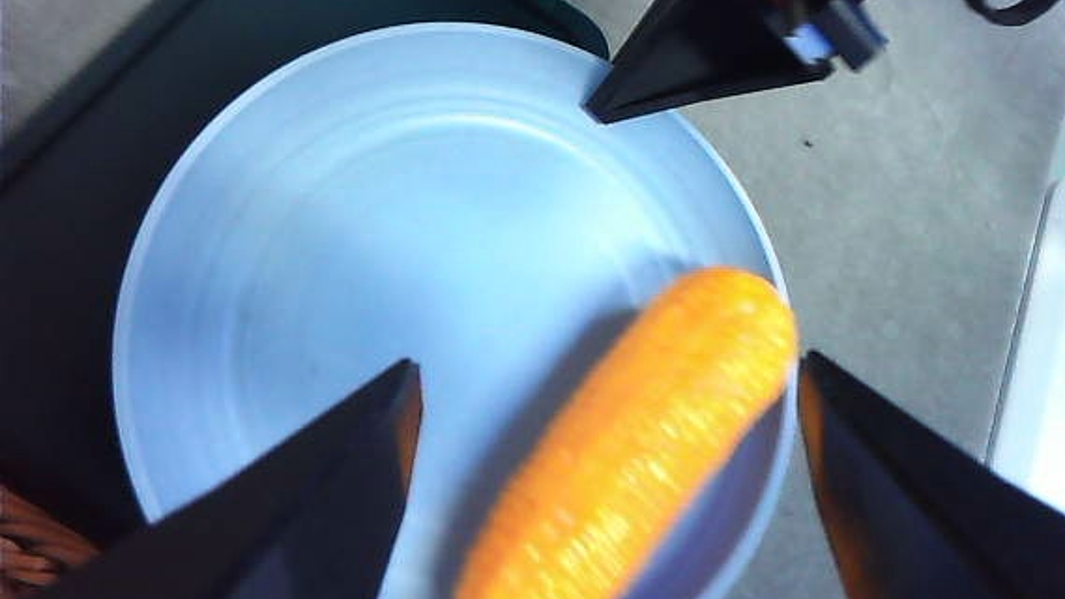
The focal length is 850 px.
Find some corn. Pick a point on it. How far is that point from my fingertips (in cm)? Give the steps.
Where the fingertips would meet: at (619, 379), depth ≈ 12.3 cm
Corn: at (627, 457), depth ≈ 24.1 cm
Ahead = object depth - fingertip depth = 24.1 - 12.3 = 11.8 cm
Right of the fingertips ≈ 0.3 cm
Down from the fingertips ≈ 5.0 cm
Distance = √(ahead² + right² + down²) = √(11.8² + 0.3² + 5.0²) = 12.8 cm
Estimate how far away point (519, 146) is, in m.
0.30
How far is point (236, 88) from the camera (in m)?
0.33
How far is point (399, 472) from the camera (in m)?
0.11
